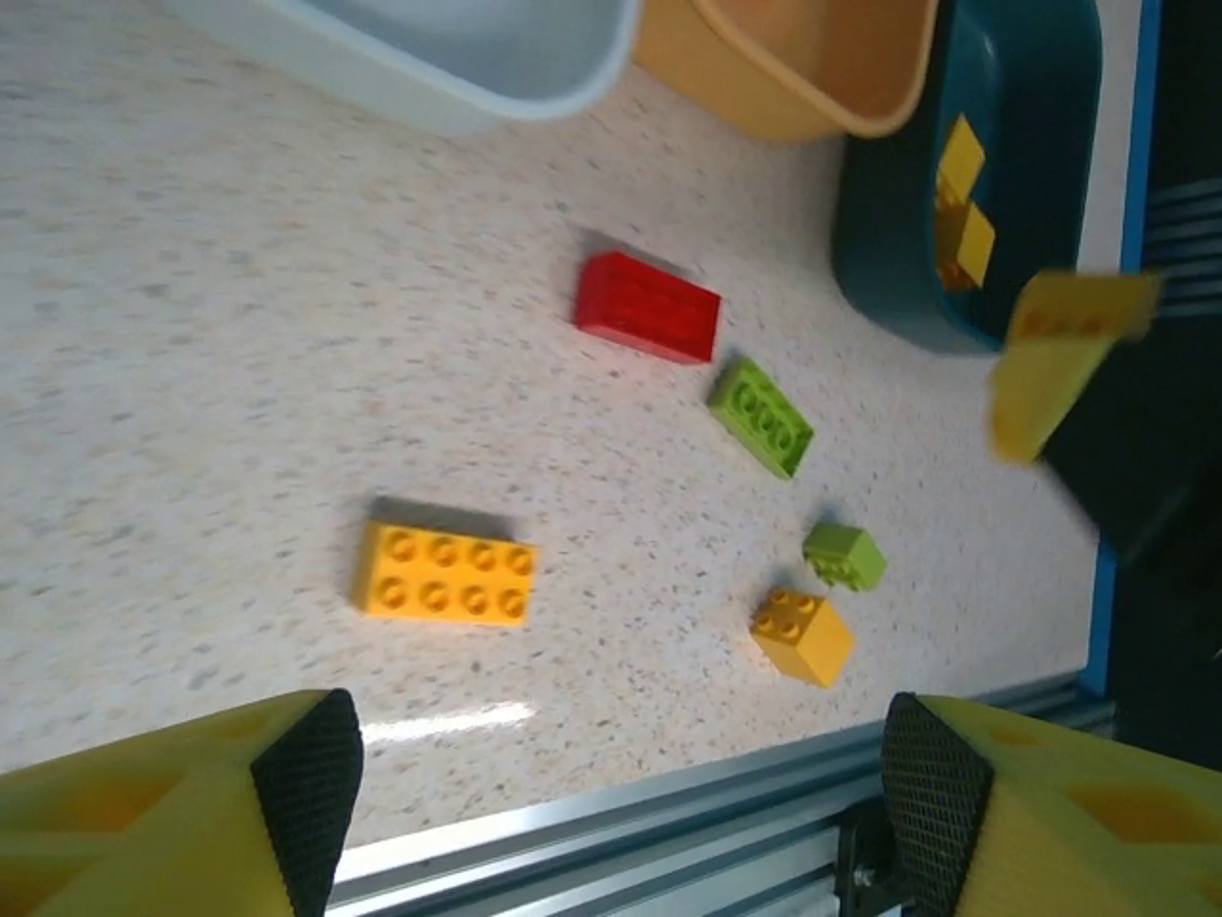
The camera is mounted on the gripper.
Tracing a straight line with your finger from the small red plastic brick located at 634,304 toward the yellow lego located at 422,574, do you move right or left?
left
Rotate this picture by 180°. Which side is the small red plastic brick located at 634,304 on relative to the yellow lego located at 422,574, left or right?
left
